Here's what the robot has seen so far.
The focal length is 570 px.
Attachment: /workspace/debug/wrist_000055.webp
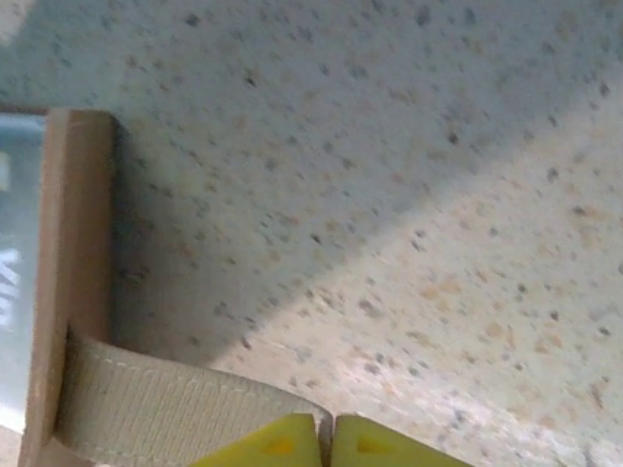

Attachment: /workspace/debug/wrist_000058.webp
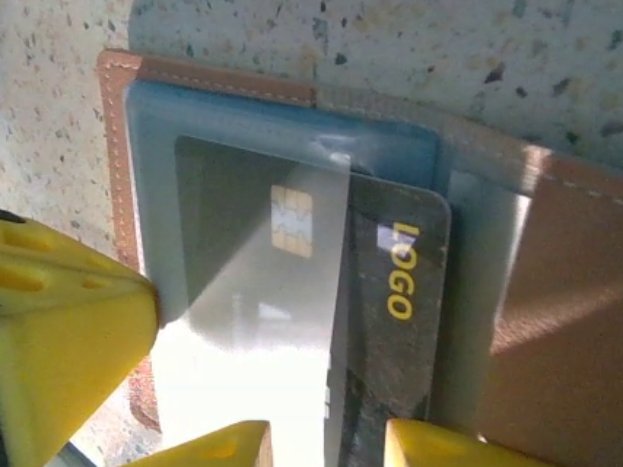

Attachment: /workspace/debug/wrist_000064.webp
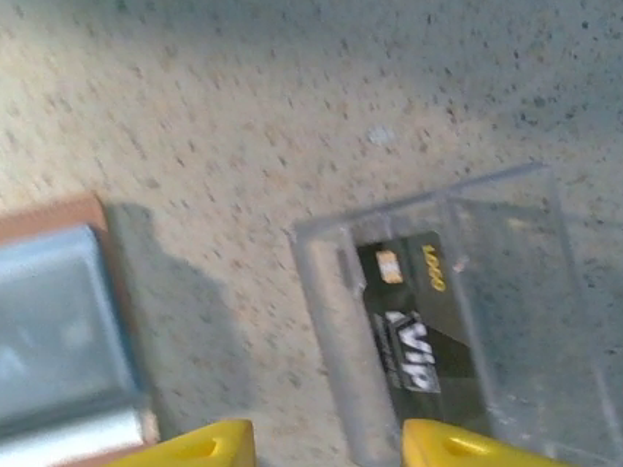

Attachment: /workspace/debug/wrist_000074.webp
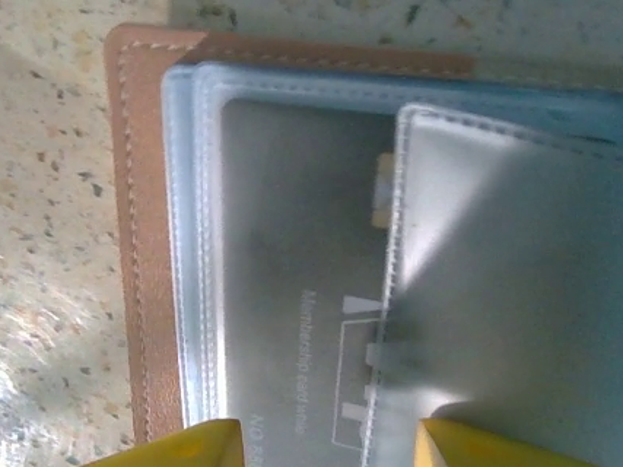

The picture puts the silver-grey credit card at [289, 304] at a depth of 92 mm.
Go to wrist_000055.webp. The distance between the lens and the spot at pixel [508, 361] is 124 mm.
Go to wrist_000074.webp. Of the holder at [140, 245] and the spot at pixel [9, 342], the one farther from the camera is the spot at pixel [9, 342].
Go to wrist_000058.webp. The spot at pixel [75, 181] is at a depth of 161 mm.
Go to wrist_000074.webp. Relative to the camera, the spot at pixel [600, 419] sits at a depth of 79 mm.
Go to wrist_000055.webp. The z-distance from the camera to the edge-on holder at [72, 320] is 139 mm.
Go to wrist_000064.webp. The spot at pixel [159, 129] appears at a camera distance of 233 mm.
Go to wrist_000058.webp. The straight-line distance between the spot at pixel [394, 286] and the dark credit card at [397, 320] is 5 mm.
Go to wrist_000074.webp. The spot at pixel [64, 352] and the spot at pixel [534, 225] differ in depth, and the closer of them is the spot at pixel [534, 225].
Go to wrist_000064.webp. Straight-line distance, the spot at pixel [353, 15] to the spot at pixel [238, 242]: 106 mm.
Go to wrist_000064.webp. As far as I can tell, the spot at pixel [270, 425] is 237 mm from the camera.
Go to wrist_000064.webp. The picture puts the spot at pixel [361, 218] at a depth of 238 mm.
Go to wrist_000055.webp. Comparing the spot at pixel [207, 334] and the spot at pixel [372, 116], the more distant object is the spot at pixel [207, 334].
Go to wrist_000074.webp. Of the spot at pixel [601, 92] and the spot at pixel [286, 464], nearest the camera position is the spot at pixel [601, 92].
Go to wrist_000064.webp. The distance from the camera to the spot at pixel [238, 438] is 81 mm.
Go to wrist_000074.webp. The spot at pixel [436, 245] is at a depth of 78 mm.
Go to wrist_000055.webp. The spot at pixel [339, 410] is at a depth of 144 mm.
